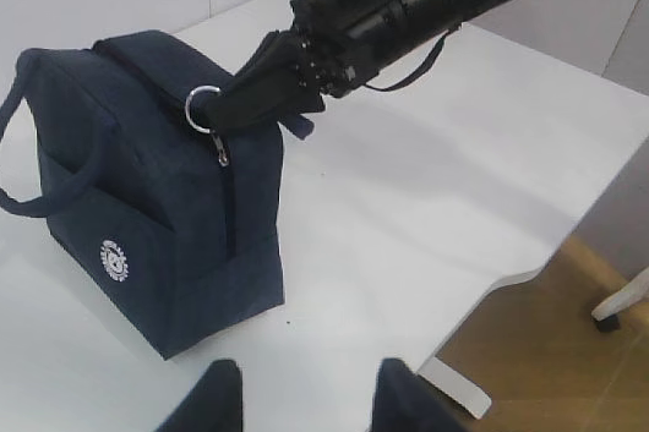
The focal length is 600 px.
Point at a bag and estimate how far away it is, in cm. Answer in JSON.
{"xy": [162, 207], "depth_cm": 41.5}
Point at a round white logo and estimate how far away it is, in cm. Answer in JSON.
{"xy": [113, 256], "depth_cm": 47.7}
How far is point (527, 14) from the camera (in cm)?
132.9
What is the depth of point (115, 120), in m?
0.41
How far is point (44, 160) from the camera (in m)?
0.47
